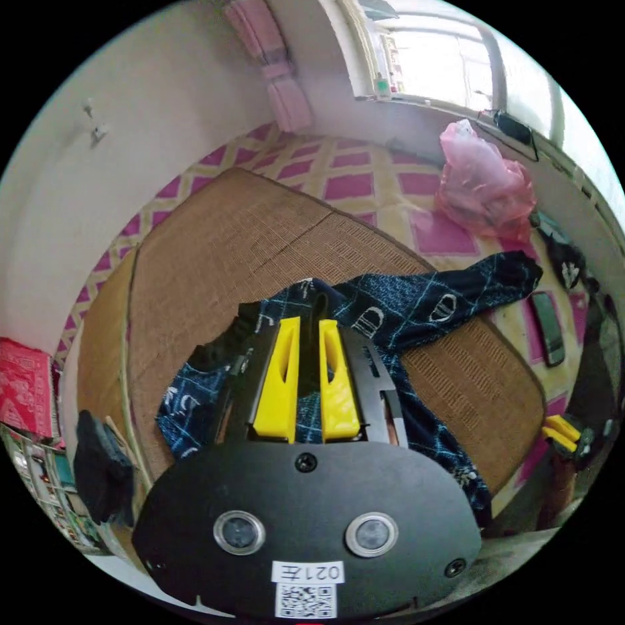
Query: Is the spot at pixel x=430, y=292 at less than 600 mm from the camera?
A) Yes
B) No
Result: A) Yes
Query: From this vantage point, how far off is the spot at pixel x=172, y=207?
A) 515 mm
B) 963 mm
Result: B) 963 mm
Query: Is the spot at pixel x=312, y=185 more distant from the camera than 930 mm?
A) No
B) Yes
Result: A) No
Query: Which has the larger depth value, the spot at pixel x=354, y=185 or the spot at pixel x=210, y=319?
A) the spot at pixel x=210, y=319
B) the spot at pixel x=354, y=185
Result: B) the spot at pixel x=354, y=185
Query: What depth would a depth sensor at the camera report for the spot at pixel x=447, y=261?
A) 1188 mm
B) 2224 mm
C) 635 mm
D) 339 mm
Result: D) 339 mm
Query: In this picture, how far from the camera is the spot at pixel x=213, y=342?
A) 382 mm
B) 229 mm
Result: A) 382 mm
